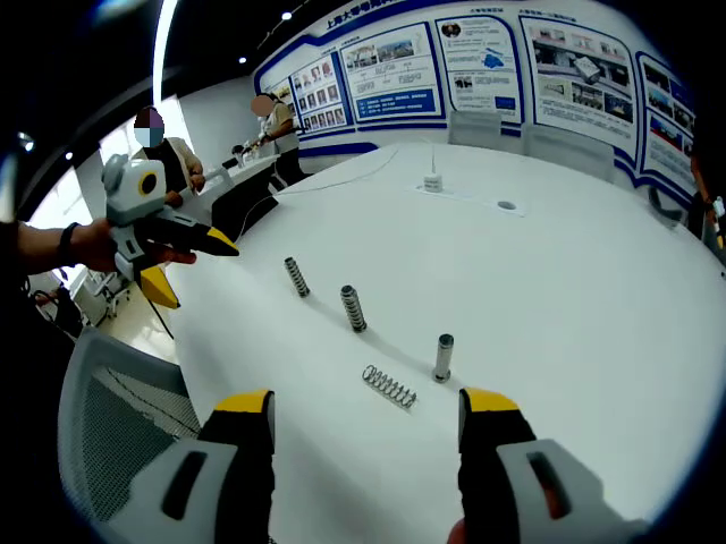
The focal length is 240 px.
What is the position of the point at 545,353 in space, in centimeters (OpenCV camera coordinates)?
(17.5, 7.2, 18.1)

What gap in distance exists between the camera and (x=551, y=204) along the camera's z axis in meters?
0.393

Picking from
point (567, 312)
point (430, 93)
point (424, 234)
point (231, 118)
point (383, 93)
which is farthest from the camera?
point (231, 118)

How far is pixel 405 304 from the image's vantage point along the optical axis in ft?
0.886

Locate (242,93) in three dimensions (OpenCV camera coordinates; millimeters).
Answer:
(-2421, -3613, 3055)

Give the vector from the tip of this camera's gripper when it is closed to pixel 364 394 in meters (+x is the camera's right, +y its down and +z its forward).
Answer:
(-0.007, 0.040, 0.071)

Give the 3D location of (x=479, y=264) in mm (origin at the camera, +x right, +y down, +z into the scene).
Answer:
(149, -21, 295)

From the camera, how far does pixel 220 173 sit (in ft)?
3.530

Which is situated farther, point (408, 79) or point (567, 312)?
point (408, 79)

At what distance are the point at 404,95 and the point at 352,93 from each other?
2.430ft

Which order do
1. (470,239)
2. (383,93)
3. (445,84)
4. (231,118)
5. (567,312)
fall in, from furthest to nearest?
(231,118) > (383,93) > (445,84) > (470,239) > (567,312)

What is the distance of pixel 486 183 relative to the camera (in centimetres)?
51.1

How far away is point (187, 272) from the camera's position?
46.1 centimetres

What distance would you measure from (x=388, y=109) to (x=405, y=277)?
257.0 centimetres

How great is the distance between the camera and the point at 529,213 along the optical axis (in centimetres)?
37.5

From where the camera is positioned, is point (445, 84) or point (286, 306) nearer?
point (286, 306)

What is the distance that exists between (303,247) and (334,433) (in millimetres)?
320

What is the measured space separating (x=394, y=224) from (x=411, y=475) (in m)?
0.371

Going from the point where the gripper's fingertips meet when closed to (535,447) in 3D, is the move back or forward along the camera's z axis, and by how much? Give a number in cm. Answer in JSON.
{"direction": "back", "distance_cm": 8.3}

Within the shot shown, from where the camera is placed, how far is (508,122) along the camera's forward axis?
1.405 metres

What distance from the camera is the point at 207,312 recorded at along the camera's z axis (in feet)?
1.080

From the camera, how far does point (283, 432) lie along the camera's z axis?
0.577 ft

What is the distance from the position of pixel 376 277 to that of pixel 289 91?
402.8cm

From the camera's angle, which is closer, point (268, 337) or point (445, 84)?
point (268, 337)

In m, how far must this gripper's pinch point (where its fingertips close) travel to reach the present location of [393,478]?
0.090

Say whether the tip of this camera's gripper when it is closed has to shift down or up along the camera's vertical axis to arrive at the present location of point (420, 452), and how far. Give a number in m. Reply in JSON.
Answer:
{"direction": "down", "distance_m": 0.072}

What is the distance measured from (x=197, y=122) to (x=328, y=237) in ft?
15.275
